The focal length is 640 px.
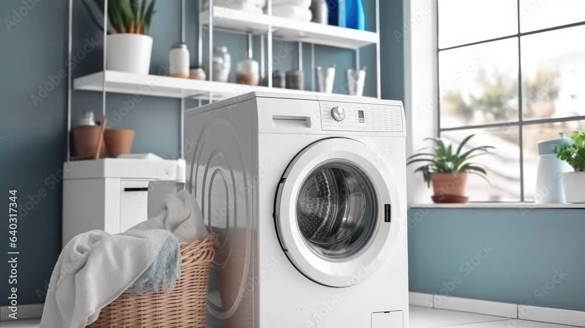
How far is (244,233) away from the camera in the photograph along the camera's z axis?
2084mm

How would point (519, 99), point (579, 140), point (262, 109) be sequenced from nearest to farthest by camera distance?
point (262, 109), point (579, 140), point (519, 99)

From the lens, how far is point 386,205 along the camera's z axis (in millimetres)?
2205

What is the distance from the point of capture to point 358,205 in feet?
7.40

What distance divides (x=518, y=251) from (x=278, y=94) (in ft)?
5.38

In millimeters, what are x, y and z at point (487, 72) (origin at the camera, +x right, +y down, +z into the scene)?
(1113, -524, 3674)

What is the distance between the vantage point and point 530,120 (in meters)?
3.42

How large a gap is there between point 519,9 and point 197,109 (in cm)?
198

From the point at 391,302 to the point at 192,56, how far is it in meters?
1.83

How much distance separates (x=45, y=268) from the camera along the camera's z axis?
9.89 feet

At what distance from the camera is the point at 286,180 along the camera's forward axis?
2020 mm

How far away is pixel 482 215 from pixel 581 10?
115 cm

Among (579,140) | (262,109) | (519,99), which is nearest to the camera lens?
(262,109)

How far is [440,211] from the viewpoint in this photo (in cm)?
348

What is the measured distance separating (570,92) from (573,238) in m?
0.83

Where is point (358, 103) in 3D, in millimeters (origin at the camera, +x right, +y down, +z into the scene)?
(231, -210, 2230)

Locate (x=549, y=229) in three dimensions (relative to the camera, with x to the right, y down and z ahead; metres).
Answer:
(1.19, 0.31, 2.98)

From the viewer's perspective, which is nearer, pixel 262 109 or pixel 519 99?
pixel 262 109

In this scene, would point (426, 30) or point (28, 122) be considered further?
point (426, 30)

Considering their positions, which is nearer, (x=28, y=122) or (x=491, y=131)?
(x=28, y=122)

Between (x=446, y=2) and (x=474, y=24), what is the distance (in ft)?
0.83

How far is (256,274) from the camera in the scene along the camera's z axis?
200 cm

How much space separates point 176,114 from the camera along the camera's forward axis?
11.2ft
